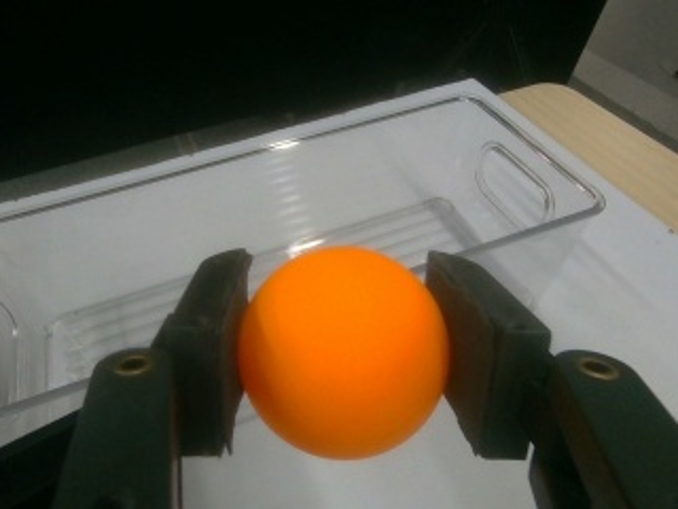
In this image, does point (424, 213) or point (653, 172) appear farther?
point (653, 172)

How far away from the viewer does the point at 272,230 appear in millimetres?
264

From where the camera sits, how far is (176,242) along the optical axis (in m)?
0.24

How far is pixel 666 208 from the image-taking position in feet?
1.09

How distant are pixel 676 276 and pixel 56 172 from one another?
1329mm

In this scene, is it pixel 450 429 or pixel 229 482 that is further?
pixel 450 429

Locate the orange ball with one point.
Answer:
(344,350)

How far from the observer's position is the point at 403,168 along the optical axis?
0.892ft

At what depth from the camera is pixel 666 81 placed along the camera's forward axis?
1802 mm

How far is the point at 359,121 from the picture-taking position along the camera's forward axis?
23.6cm

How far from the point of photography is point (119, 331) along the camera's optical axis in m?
0.23

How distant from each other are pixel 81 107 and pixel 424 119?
3.333 feet

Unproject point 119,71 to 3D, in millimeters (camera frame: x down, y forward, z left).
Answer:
(-408, 974, 487)

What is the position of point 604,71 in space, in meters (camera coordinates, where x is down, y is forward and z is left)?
(-0.704, 1.868, -1.014)

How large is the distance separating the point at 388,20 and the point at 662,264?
109.3 cm

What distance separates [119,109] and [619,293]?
3.608 feet

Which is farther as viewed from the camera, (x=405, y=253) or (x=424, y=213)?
(x=424, y=213)

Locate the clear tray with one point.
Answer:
(524, 227)

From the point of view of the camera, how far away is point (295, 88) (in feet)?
4.10
